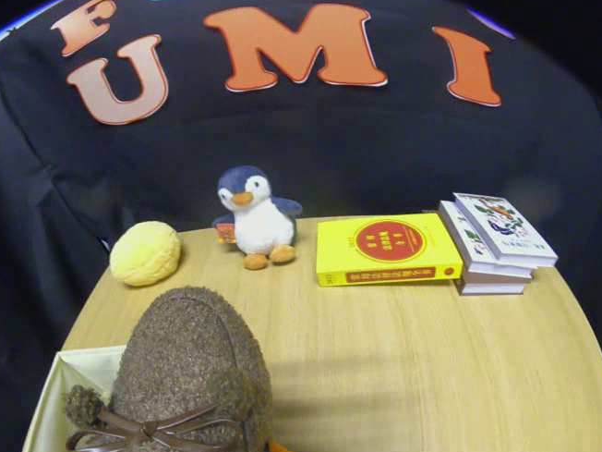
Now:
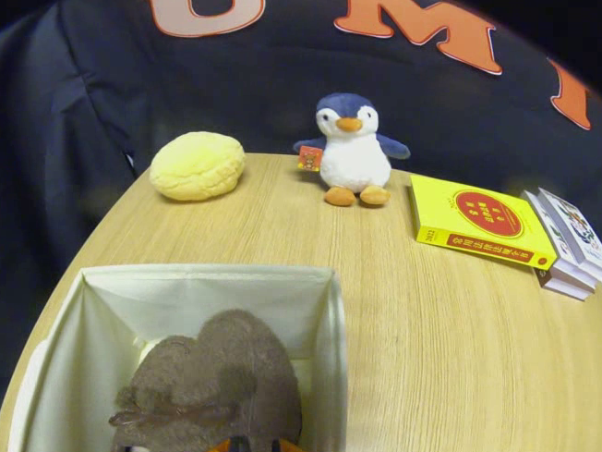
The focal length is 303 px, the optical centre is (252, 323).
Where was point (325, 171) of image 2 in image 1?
[239, 242]
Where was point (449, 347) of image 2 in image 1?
[345, 374]
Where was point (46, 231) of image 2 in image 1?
[46, 314]
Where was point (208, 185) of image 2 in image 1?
[152, 272]
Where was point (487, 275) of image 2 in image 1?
[391, 301]
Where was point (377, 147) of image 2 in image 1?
[274, 210]
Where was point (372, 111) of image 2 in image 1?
[260, 178]
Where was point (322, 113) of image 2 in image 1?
[220, 193]
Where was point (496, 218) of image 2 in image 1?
[395, 243]
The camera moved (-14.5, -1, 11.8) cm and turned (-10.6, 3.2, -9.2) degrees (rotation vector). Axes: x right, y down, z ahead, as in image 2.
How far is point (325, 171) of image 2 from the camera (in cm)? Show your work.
Same point in image 1: (239, 242)
Lens distortion: too large to triangulate
Estimated depth ≈ 44.4 cm
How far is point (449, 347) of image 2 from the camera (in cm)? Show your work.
Same point in image 1: (345, 374)
Lens distortion: too large to triangulate
Estimated depth ≈ 32.6 cm
